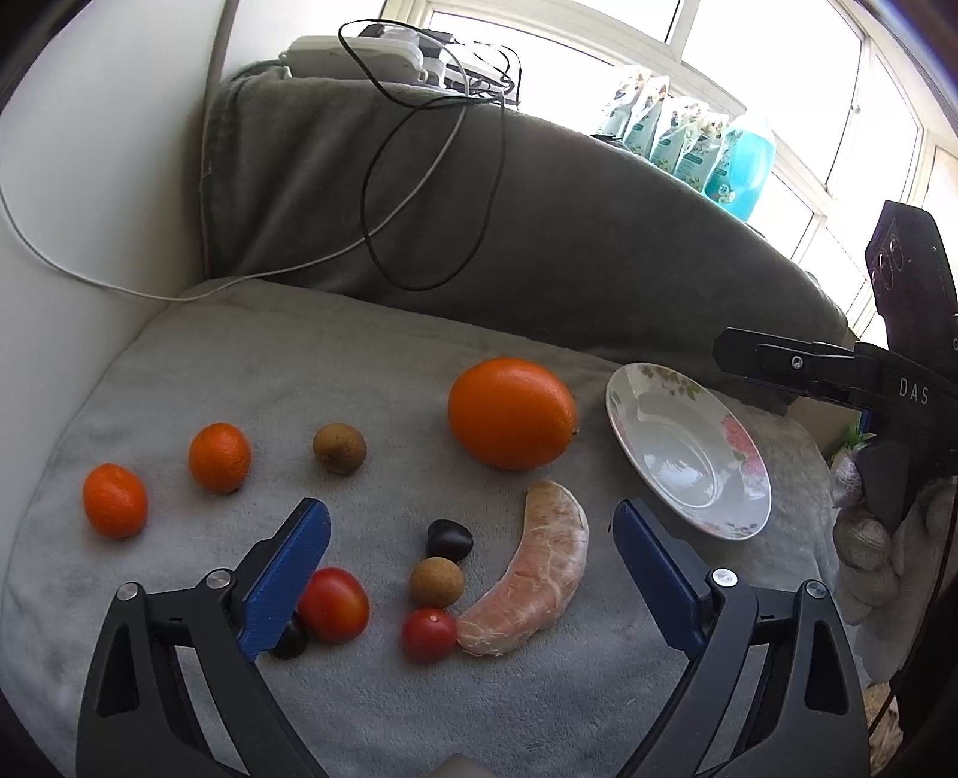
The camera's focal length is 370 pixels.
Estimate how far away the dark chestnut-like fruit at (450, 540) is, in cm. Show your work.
True size ≈ 2.4 cm
Edge pixels: (426, 536), (474, 545)
Size in the image = sqrt((474 - 426)^2 + (545 - 536)^2) = 49 px
Depth = focal length * true size / size in the image = 370 * 2.4 / 49 = 18.1 cm
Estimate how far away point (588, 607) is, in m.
0.170
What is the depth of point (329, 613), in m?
0.120
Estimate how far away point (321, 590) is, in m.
0.124
